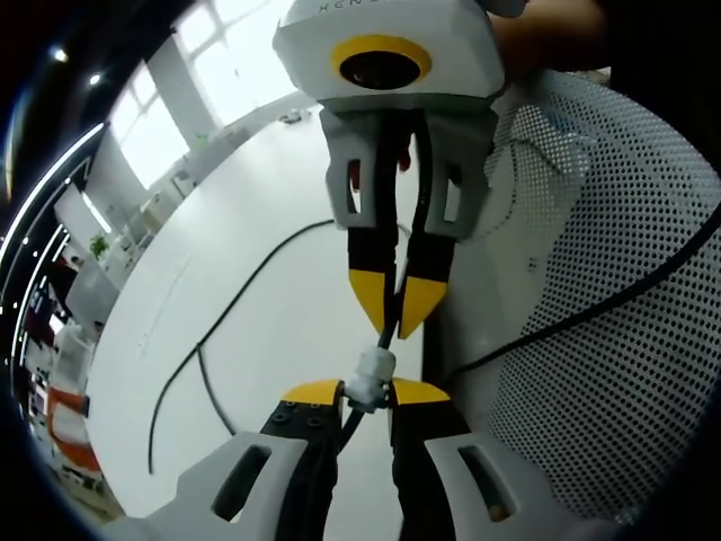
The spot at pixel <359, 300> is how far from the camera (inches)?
5
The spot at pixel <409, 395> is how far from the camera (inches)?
3
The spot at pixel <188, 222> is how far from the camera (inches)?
26
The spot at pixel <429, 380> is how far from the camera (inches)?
8
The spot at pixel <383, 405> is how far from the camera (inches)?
4
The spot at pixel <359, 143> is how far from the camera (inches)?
4
